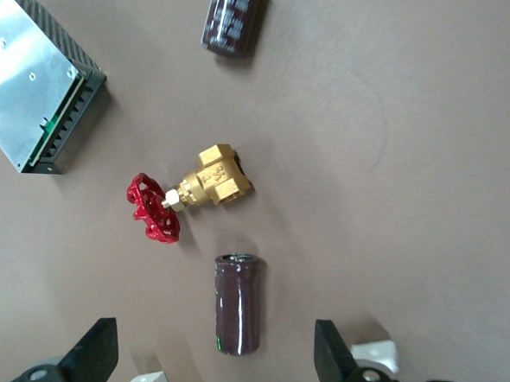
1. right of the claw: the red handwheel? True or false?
False
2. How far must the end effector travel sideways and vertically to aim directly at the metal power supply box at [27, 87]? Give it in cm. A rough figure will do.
15 cm left, 15 cm up
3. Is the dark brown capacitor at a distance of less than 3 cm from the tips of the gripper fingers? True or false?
False
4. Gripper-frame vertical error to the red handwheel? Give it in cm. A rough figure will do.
5 cm up
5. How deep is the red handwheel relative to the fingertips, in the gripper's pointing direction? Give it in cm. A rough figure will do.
6 cm
